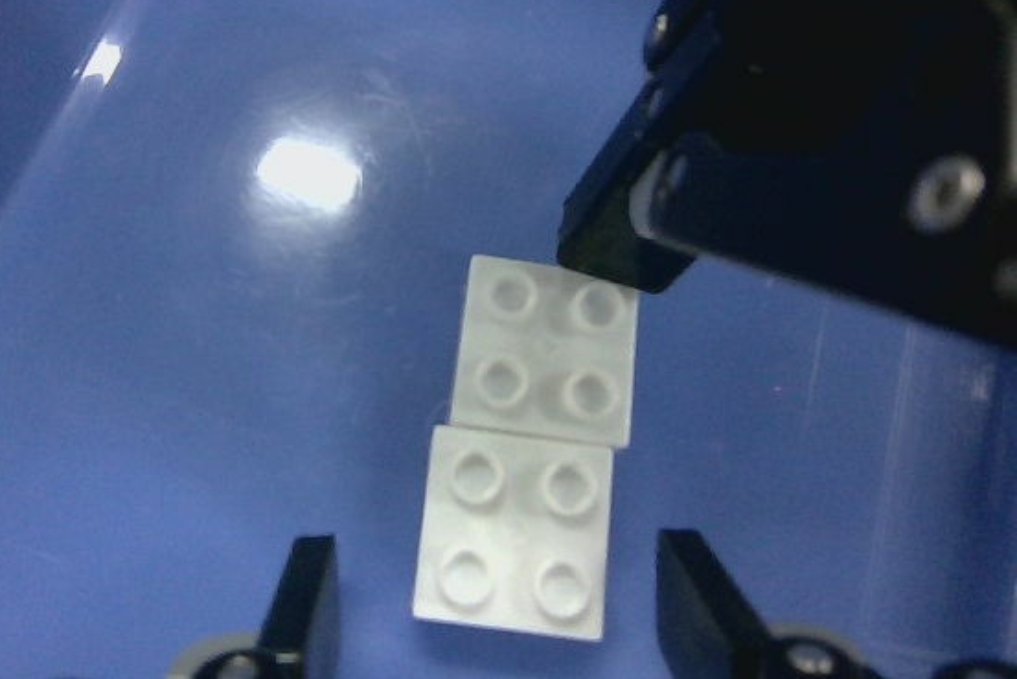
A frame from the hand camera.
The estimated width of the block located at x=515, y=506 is 3.1 centimeters.
